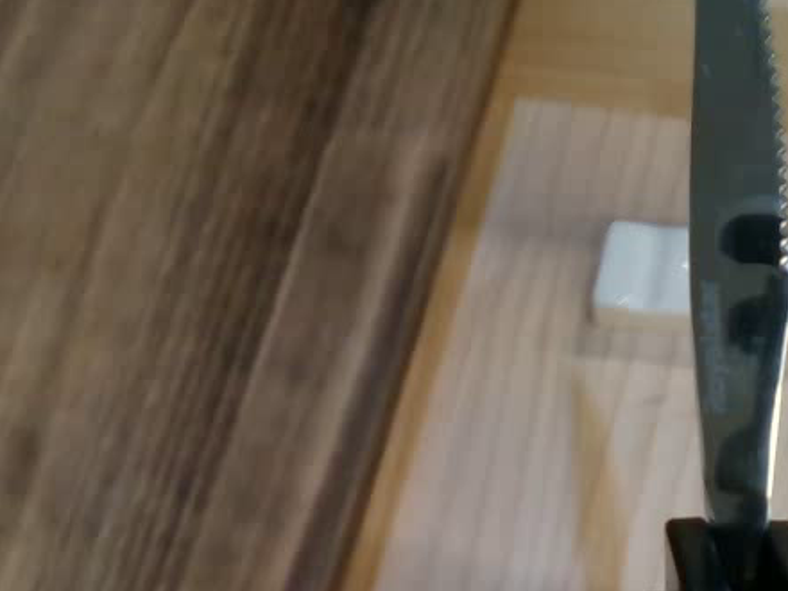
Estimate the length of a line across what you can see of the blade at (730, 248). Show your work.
Real span ≈ 1.3 cm
Endpoints: (689, 250), (782, 247)
Span in the image = √((782 - 689)² + (250 - 247)²) = 93 px
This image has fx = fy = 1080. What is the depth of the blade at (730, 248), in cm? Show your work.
Depth = focal length · real span / span in the image = 1080 · 1.3 / 93 = 15.1 cm
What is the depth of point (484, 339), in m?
0.482
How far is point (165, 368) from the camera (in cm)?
38.5
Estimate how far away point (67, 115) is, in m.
0.425
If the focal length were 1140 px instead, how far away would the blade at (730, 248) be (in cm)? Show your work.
Depth = focal length · real span / span in the image = 1140 · 1.3 / 93 = 15.9 cm
